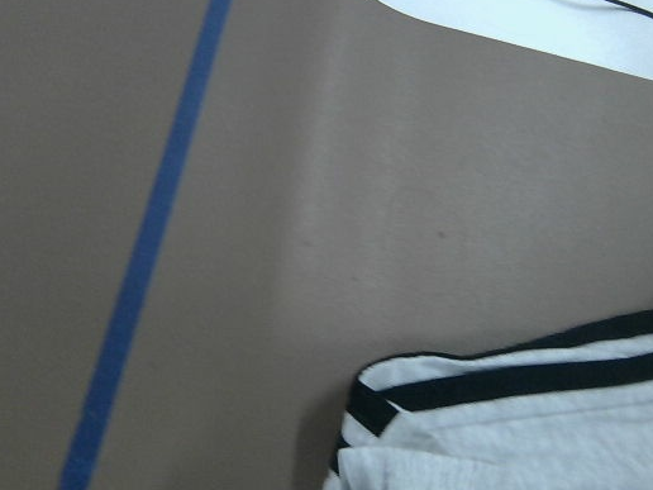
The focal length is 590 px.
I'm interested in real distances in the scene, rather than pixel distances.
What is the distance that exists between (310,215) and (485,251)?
75 millimetres

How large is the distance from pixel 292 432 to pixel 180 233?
8.6 cm

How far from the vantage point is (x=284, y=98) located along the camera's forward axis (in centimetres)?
25.7

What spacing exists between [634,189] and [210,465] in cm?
22.0

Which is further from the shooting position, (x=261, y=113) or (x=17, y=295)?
(x=261, y=113)

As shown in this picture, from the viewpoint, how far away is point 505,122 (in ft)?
0.894

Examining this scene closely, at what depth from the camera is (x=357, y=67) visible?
0.881 ft

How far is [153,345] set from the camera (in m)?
0.213

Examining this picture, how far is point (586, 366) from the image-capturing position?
23.5cm

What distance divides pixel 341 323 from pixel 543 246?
0.318ft

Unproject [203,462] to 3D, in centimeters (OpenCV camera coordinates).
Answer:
(-4.2, 7.4, 20.3)

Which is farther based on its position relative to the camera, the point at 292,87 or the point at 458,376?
the point at 292,87

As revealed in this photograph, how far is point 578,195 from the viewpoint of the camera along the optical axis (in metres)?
0.266

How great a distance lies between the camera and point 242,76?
0.842ft

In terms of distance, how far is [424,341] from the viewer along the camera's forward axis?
0.757 ft

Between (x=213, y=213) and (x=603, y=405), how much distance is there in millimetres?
171

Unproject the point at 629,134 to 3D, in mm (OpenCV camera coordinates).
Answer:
(147, -53, 282)

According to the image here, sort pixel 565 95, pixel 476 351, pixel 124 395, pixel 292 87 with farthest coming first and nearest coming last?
1. pixel 565 95
2. pixel 292 87
3. pixel 476 351
4. pixel 124 395

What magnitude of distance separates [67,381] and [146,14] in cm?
15.9

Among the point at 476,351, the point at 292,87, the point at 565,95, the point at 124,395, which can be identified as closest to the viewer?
the point at 124,395

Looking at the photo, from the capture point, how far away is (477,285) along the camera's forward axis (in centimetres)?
24.2

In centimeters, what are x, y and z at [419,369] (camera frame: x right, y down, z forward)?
(3.5, 4.6, 22.1)

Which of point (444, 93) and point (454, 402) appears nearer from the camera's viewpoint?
point (454, 402)
